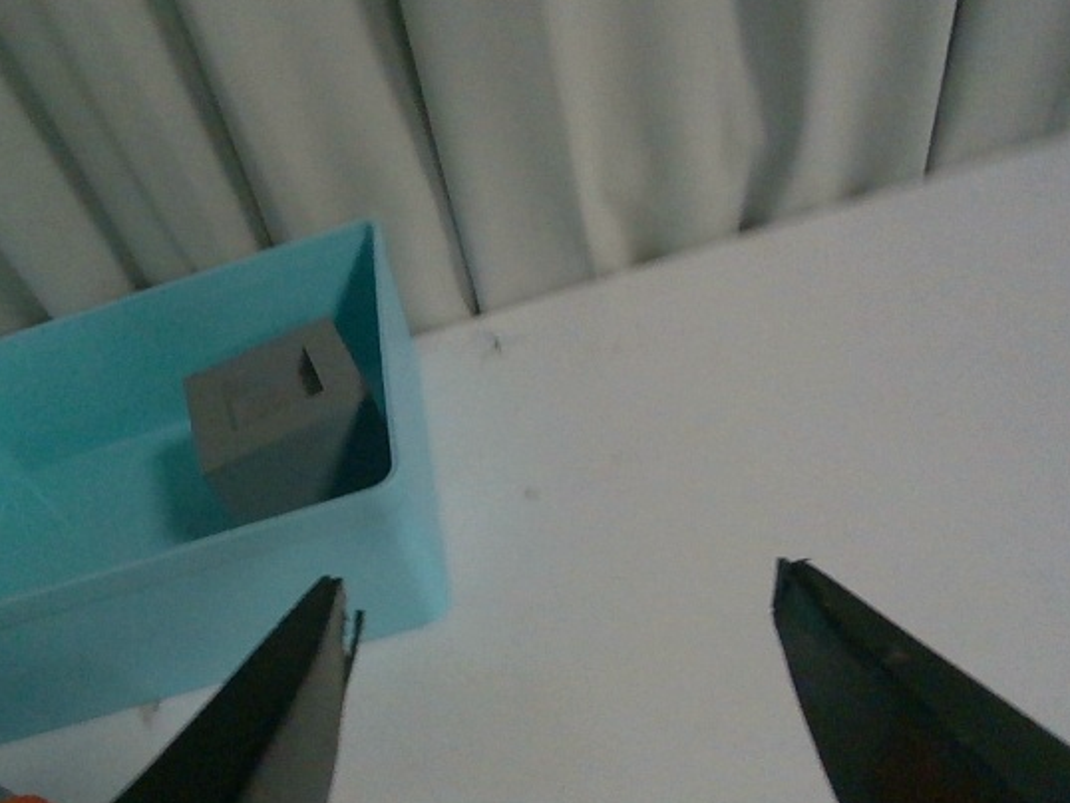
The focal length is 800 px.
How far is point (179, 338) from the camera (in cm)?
51.3
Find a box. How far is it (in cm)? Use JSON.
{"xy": [38, 569], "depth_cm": 48.6}
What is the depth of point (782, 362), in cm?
44.7
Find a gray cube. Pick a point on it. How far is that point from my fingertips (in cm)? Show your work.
Where the fingertips would meet: pixel (524, 587), depth ~ 10.0 cm
Gray cube: pixel (287, 420), depth ~ 39.0 cm
Forward = object depth - fingertip depth = 39.0 - 10.0 = 29.0 cm
Right of the fingertips ~ -9.4 cm
Down from the fingertips ~ -1.7 cm
Straight-line distance = sqrt(forward**2 + right**2 + down**2) = sqrt(29.0**2 + (-9.4)**2 + (-1.7)**2) = 30.5 cm
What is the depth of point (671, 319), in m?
0.500
